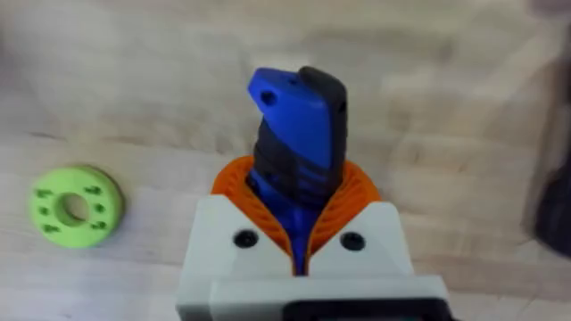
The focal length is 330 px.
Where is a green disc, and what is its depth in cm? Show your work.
Location: (78, 181)
Edges: (76, 166), (76, 247)
Apparent span = 247 - 166 = 81 px
True span ≈ 9.0 cm
Distance from the camera = focal length × true span / apparent span = 330 × 9.0 / 81 = 36.7 cm
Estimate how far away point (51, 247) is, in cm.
37.3
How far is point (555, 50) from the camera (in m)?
0.351
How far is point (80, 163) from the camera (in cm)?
35.7
